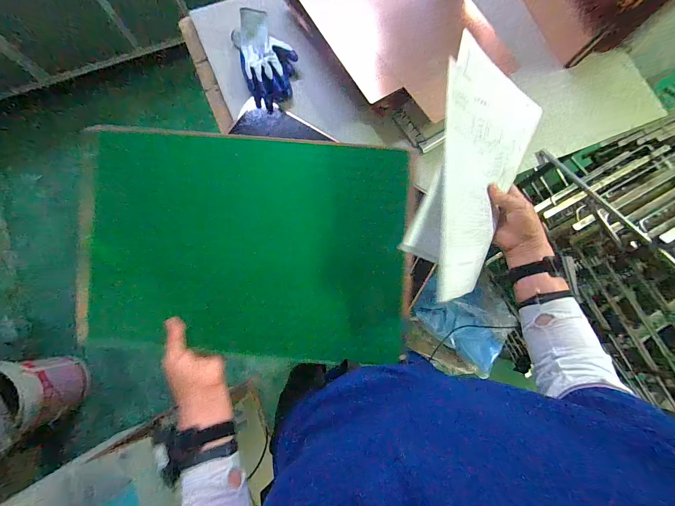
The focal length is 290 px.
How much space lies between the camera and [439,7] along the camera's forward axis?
0.74 m

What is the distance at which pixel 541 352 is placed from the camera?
16.60 inches

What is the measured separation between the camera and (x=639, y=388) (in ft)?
2.43

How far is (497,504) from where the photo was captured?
31.9 cm

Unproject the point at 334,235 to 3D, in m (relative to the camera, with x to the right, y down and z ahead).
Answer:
(-0.006, -0.034, 0.567)

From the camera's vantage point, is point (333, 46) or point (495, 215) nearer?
point (495, 215)

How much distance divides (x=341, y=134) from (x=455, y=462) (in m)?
0.66

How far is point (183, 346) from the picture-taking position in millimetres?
446

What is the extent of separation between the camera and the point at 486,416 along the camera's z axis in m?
0.36

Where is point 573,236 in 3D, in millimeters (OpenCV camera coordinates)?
(591, -40, 732)

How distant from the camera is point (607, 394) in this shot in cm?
29.0

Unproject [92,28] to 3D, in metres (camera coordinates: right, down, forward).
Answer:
(-0.539, -0.494, 0.644)

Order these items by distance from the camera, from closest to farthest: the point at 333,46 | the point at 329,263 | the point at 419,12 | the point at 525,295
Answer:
the point at 525,295 < the point at 329,263 < the point at 333,46 < the point at 419,12

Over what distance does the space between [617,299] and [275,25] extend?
42.38 inches

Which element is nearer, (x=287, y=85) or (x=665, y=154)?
(x=287, y=85)

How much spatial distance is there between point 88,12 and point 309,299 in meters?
0.79

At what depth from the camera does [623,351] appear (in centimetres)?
75.7

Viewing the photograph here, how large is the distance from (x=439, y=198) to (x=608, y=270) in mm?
610

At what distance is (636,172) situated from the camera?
2.807 feet

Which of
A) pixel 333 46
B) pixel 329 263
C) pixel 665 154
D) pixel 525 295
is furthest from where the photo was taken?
pixel 665 154

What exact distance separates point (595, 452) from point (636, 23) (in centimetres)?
91.9

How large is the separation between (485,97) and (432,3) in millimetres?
496

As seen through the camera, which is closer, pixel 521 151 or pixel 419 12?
pixel 521 151
